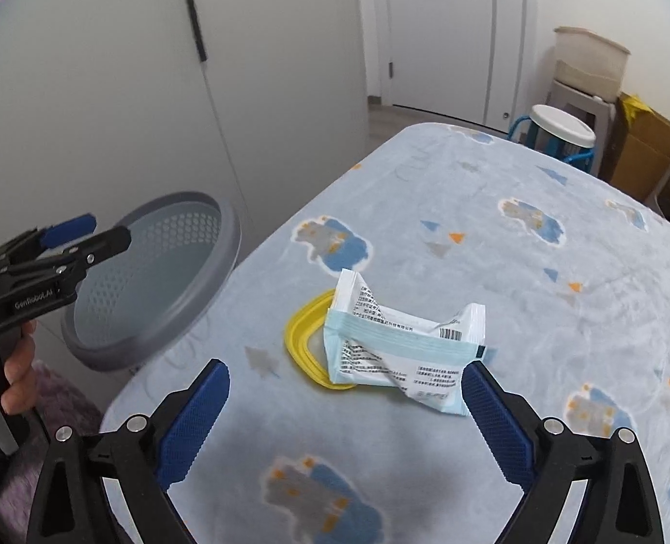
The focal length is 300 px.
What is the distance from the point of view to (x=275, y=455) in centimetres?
16.5

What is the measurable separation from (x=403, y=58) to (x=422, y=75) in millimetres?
160

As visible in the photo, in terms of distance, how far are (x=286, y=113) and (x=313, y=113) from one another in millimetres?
97

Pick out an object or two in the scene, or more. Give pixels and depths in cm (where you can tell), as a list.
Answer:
- basket (152, 276): 42.5 cm
- blue cloud-print tablecloth (515, 256): 25.0 cm
- yellow plastic ring (305, 339)

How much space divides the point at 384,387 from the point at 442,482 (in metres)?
0.077

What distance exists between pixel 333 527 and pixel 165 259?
17.37 inches

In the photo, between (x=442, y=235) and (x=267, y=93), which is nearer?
(x=442, y=235)

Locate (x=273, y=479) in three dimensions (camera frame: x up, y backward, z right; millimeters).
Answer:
(-132, -154, -41)

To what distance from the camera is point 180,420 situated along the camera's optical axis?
69mm

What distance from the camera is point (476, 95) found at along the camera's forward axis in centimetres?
133.4

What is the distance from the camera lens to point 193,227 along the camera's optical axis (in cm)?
40.5

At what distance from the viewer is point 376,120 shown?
1583mm

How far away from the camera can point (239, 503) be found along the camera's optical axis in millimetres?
143

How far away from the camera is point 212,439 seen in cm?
17.3

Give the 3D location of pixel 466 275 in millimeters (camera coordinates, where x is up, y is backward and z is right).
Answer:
(-2, -243, 115)

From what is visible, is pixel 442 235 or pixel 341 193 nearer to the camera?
pixel 442 235

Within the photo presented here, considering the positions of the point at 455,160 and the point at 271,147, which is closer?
the point at 455,160

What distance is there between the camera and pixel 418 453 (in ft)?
0.514
